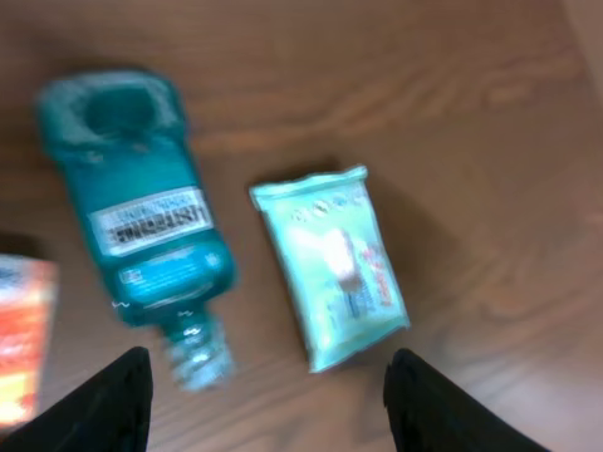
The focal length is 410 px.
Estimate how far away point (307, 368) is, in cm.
27.7
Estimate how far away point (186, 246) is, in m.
0.21
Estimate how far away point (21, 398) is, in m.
0.18
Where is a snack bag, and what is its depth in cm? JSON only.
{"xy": [315, 207], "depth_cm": 26.5}
